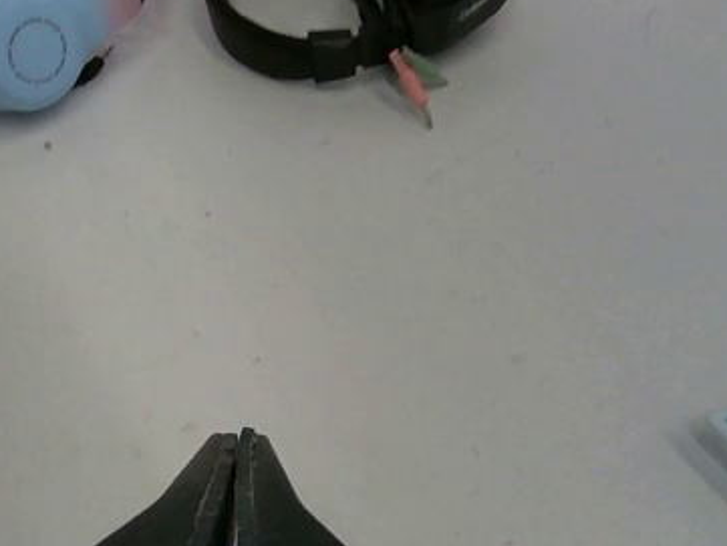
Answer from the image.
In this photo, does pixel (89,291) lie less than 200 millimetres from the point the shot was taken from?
nope

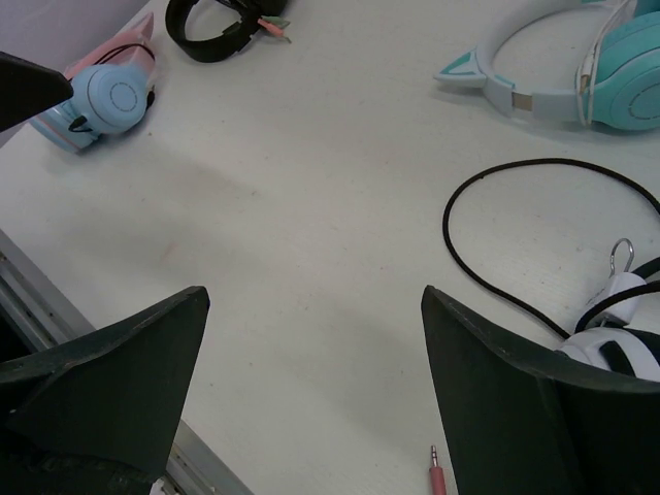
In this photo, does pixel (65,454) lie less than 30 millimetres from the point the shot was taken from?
nope

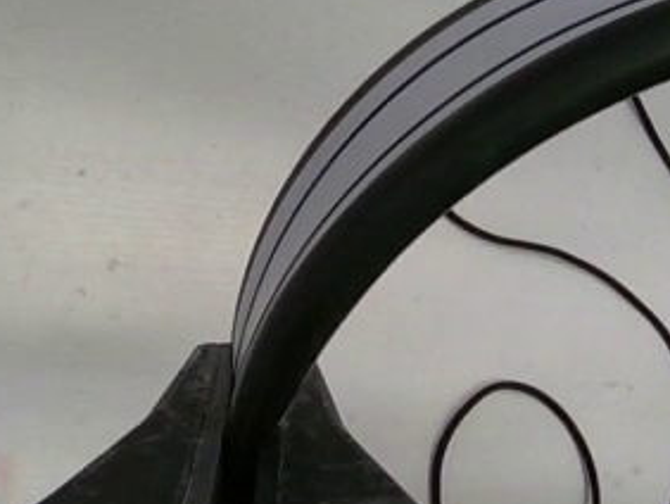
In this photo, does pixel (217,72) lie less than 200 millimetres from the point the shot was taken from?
nope

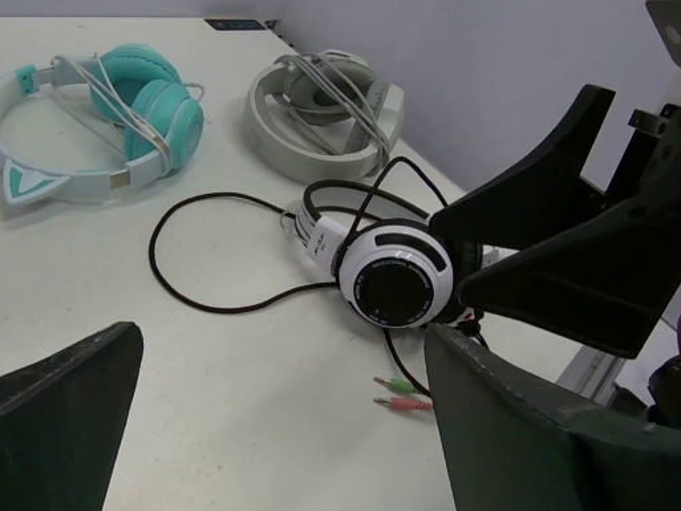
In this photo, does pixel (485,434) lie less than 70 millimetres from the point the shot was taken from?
nope

